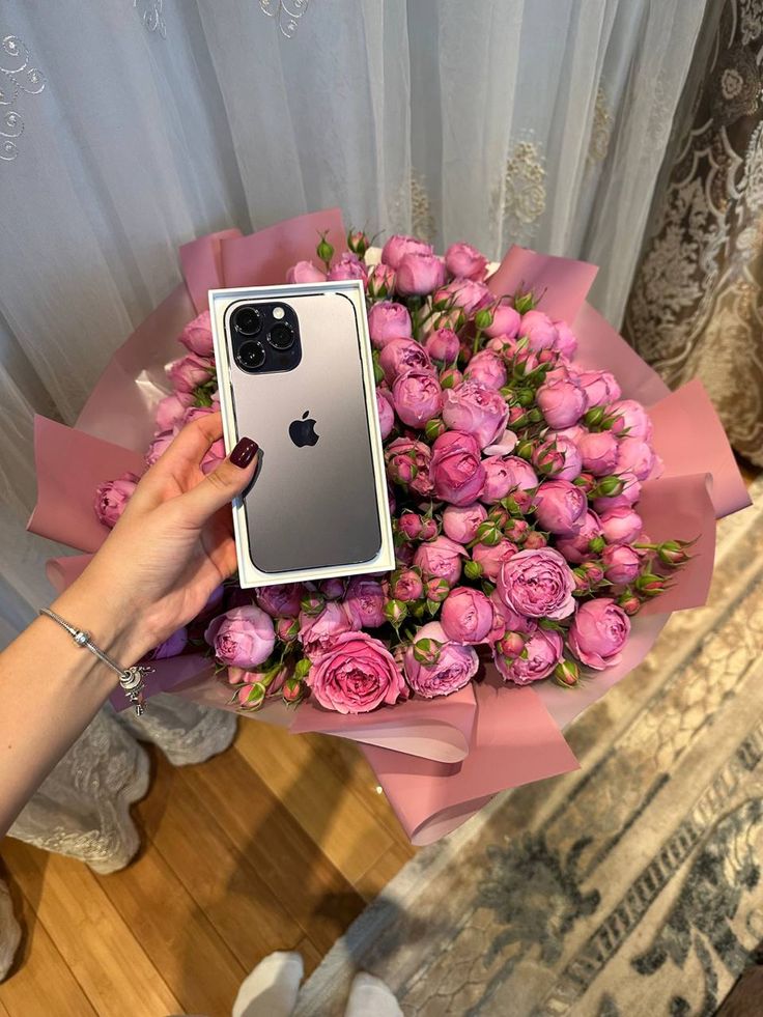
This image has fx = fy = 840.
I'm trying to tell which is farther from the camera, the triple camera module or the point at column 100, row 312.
the point at column 100, row 312
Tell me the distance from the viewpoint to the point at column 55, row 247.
around 513mm
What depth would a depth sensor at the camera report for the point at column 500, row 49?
around 610mm
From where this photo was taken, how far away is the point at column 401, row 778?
around 499mm
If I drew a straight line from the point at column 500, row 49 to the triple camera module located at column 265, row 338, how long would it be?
around 311mm
